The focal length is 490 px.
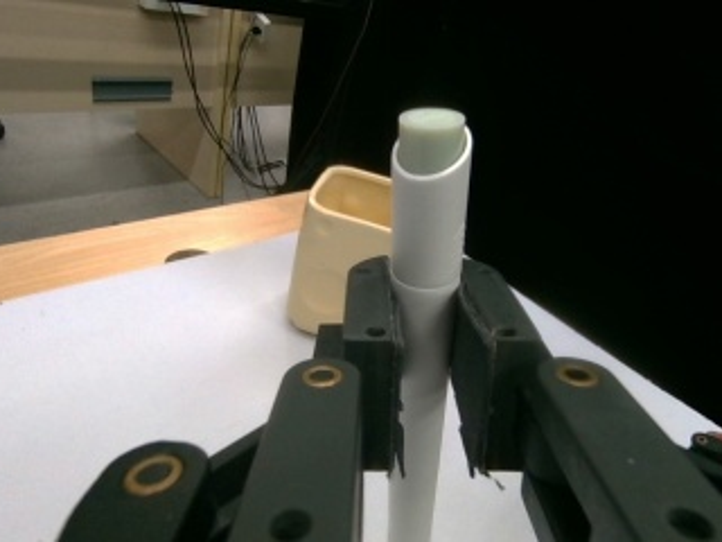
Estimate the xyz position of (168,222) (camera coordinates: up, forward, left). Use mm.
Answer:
(48, 488, 190)

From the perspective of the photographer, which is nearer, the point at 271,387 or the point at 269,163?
the point at 271,387

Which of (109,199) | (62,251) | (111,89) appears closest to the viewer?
(62,251)

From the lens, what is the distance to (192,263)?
41.6 cm

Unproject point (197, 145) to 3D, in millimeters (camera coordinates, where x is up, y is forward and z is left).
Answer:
(425, 1671, 554)

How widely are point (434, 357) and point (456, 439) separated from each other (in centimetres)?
25.4

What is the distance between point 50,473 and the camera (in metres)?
0.251

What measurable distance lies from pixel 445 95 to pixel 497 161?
0.228 meters

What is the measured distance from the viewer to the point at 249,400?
0.316 metres

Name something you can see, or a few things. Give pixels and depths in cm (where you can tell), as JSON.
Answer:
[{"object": "cup", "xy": [337, 265]}, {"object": "tube", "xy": [429, 226], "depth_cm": 8.6}]

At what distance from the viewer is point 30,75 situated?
1173mm

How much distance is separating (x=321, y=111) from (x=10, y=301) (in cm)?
115.9

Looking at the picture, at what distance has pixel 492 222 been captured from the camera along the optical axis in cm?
126.0

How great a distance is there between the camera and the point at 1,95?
1.158 meters

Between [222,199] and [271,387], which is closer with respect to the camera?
[271,387]

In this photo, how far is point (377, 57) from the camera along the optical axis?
1310mm

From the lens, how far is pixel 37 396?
28.3 cm

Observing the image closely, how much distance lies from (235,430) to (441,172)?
0.846 feet
